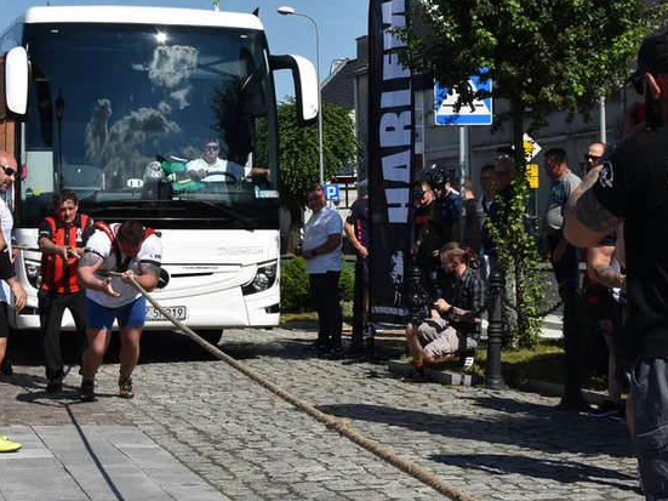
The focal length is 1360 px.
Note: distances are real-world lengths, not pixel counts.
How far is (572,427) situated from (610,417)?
1.56ft

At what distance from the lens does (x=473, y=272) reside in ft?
43.0

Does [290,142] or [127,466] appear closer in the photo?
[127,466]

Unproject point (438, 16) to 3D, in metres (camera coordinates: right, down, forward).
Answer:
(1.14, -2.56, 14.94)

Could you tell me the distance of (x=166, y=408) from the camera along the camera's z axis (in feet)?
37.5

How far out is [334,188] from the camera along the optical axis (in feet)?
156

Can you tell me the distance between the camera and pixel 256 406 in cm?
1148

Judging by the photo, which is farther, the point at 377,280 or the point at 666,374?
the point at 377,280

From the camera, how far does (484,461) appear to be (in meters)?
8.62

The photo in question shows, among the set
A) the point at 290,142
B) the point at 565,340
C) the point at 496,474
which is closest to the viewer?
the point at 496,474

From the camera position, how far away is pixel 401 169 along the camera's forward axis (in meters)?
14.3

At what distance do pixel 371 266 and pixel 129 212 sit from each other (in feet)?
8.68

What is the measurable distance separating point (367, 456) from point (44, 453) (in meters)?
2.15

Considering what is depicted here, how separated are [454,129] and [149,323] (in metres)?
45.0

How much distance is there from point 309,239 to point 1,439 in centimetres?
712

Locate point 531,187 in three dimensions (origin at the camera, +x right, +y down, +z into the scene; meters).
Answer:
(2.17, -0.70, 15.11)

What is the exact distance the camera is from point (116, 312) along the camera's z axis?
11557mm

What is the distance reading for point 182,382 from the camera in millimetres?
13307

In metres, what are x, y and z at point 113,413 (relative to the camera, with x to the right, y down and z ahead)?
(-1.80, 1.33, 11.05)

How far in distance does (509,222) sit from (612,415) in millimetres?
4088

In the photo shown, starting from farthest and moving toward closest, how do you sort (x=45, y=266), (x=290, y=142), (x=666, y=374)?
(x=290, y=142)
(x=45, y=266)
(x=666, y=374)

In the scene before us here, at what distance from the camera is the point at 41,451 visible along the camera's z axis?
9032mm

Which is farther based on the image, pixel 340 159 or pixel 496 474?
pixel 340 159
